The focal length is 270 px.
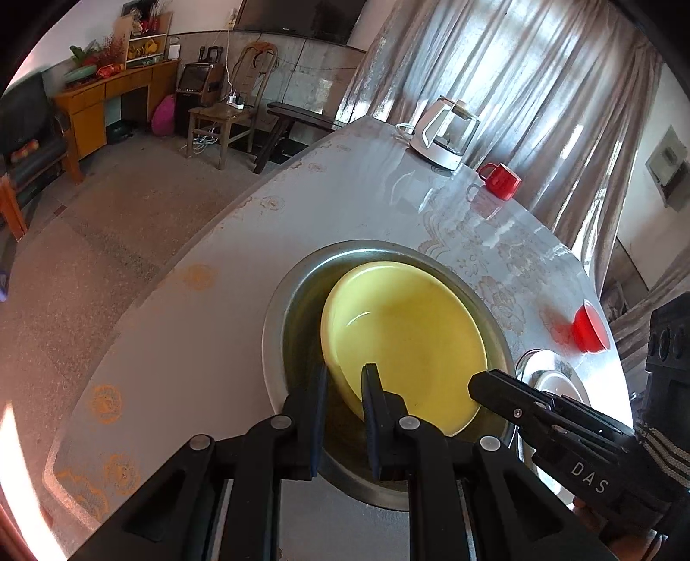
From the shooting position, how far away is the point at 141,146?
1.482m

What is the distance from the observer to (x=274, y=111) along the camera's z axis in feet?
4.609

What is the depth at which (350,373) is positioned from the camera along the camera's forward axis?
157 mm

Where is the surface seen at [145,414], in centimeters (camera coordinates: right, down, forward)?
(-11.9, 6.9, 11.6)

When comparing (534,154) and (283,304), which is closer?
(283,304)

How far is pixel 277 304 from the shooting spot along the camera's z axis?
13.8 centimetres

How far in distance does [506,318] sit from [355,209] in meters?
0.234

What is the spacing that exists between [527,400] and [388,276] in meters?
0.117

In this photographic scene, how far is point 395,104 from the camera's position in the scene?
141.6 cm

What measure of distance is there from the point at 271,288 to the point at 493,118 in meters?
1.872

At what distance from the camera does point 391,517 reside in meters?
0.128

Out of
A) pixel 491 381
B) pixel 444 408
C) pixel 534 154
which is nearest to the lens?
pixel 491 381

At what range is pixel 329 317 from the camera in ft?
0.446

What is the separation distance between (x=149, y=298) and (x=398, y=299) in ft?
0.602

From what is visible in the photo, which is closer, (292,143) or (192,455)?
(192,455)

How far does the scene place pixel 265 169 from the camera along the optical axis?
1723mm

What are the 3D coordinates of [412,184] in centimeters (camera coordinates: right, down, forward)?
(11.9, -20.1, 41.7)

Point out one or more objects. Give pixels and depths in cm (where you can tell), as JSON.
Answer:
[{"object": "table", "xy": [345, 194], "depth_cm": 31.8}, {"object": "red cup", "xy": [588, 325]}, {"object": "steel basin", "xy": [275, 328], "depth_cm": 12.9}, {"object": "yellow dish", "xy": [410, 336], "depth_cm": 18.8}]
